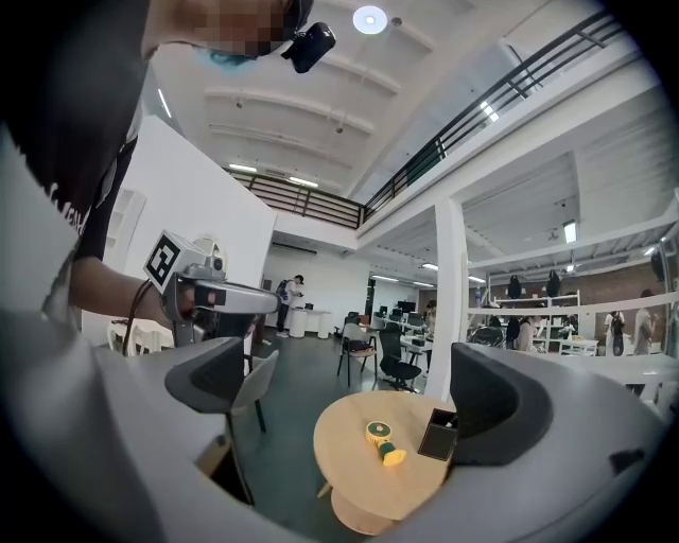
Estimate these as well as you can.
Which one is farther, camera-wise: point (286, 206) or point (349, 255)?
A: point (286, 206)
B: point (349, 255)
=> B
Which one is farther, camera-wise: point (363, 137) or point (413, 141)?
A: point (413, 141)
B: point (363, 137)
=> B
Between point (388, 268) and point (330, 169), how far is it?
A: 7 feet
B: 16 feet
C: 4 feet
=> B
Give an estimate of the distance between point (286, 206) and point (413, 141).
A: 7 feet
B: 29 feet
C: 14 feet
=> C
Estimate how far from the lens point (295, 158) is.
A: 12 feet
B: 19 feet
C: 31 feet
D: 52 feet
=> B
How far from the camera would you say point (388, 268) is?
A: 39 feet
B: 18 feet
C: 82 feet
D: 172 feet
=> B
Depth to point (330, 169), please.
A: 3 feet
B: 6 feet
C: 11 feet
D: 21 feet
=> D
Please determine how far apart point (363, 137) and point (349, 255) are.
A: 4 feet
B: 9 feet
C: 6 feet
D: 13 feet
=> D
